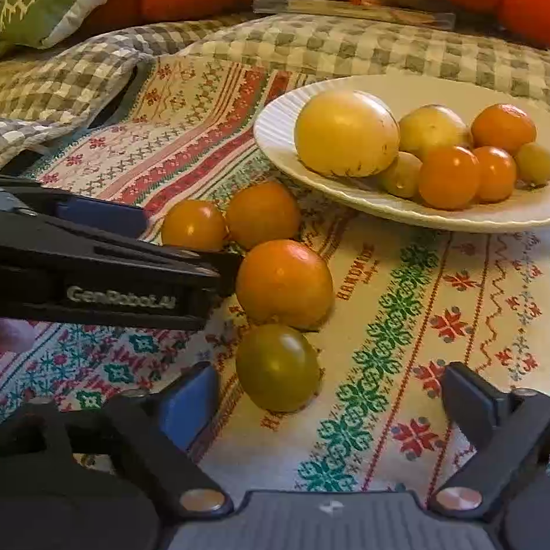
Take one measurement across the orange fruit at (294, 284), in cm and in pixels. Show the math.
True span ≈ 3.9 cm
Edges: (236, 277), (333, 289)
Span in the image = √((333 − 236)² + (289 − 277)²) = 98 px
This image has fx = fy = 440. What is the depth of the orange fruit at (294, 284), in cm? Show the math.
Distance = focal length × true span / span in the image = 440 × 3.9 / 98 = 17.5 cm
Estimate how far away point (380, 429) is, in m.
0.147
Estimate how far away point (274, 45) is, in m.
0.365
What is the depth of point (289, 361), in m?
0.144
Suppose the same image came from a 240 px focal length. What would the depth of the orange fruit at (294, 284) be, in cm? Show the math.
Distance = focal length × true span / span in the image = 240 × 3.9 / 98 = 9.6 cm
